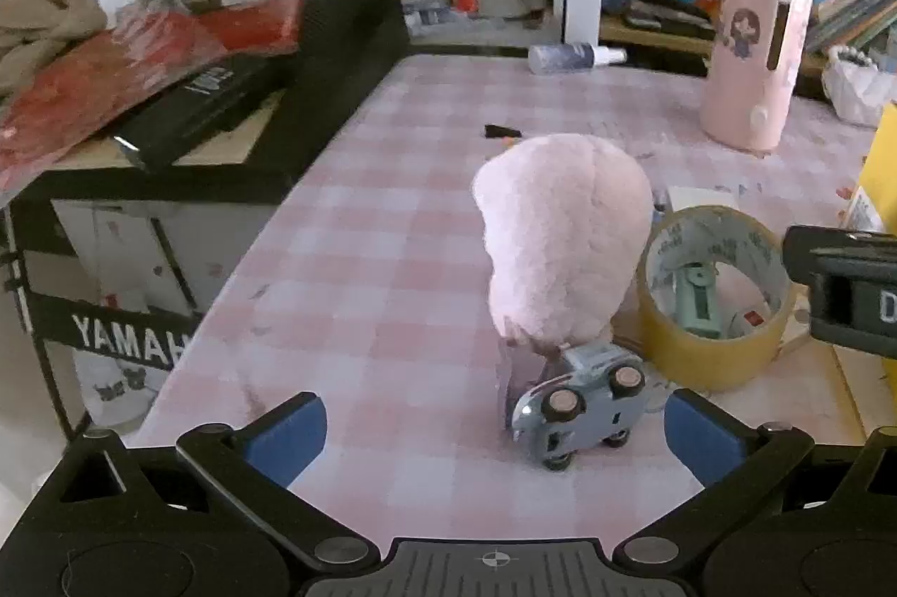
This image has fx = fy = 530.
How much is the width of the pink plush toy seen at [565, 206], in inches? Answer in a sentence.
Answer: Measured across, the pink plush toy seen at [565, 206] comes to 2.9 inches.
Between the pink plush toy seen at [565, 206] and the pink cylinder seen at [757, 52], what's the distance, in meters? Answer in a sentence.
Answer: The distance from the pink plush toy seen at [565, 206] to the pink cylinder seen at [757, 52] is 0.299 meters.
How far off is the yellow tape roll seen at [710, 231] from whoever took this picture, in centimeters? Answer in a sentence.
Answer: The range from the camera to the yellow tape roll seen at [710, 231] is 27.7 centimeters.
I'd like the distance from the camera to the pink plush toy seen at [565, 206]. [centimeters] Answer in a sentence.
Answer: The pink plush toy seen at [565, 206] has a depth from the camera of 22.0 centimeters.
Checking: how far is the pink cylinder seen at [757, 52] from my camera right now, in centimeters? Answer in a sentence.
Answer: The pink cylinder seen at [757, 52] lies at roughly 38.5 centimeters from the camera.
